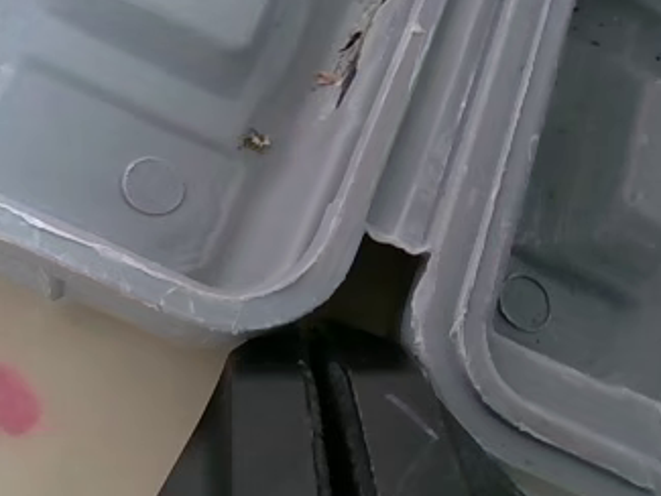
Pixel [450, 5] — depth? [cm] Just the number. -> 10.0
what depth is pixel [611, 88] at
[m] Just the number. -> 0.120
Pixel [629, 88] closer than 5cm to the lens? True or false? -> false
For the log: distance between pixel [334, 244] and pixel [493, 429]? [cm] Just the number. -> 2.5
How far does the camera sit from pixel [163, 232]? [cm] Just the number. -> 9.9
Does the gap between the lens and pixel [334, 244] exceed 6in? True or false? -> false
